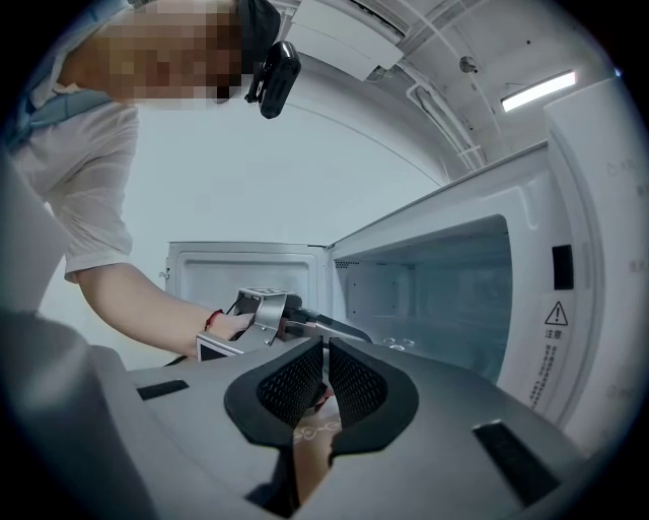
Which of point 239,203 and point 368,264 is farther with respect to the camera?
point 239,203

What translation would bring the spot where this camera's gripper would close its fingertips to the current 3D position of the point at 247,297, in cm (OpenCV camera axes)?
(-10.3, -0.1, 9.6)

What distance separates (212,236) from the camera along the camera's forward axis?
0.58 meters

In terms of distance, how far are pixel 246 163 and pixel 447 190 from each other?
885 millimetres

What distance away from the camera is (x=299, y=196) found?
2.587 feet

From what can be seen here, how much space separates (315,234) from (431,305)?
0.62 metres

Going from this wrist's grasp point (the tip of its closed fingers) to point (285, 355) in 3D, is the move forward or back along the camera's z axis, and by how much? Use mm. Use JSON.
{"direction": "back", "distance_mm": 29}

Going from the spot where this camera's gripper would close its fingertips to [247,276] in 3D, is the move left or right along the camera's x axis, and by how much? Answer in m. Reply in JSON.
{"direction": "left", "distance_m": 0.144}

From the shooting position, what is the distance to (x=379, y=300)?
380mm

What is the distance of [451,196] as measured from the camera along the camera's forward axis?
94 mm

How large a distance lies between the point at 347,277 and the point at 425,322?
27.0 centimetres

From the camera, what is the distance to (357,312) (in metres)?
0.35

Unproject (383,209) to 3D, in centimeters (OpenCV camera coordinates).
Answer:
(44.1, -38.1, 108.2)

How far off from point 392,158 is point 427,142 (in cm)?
139.7

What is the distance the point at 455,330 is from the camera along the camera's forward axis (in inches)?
10.96

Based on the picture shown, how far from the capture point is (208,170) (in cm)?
58.0

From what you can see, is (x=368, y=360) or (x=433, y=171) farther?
(x=433, y=171)

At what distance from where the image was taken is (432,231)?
114mm

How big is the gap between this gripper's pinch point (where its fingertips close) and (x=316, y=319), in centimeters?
7.8

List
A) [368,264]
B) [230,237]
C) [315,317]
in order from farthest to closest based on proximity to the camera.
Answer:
[230,237]
[368,264]
[315,317]

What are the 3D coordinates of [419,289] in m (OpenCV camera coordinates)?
(0.271, 0.084, 0.398)

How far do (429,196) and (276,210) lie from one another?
2.370 feet

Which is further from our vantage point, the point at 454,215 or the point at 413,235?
the point at 413,235

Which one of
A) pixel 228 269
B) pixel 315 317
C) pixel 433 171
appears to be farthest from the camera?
pixel 433 171

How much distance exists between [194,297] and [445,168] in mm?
3276

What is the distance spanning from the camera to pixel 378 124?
1256 millimetres

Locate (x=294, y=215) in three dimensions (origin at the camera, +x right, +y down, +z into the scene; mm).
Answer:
(-157, -230, 765)
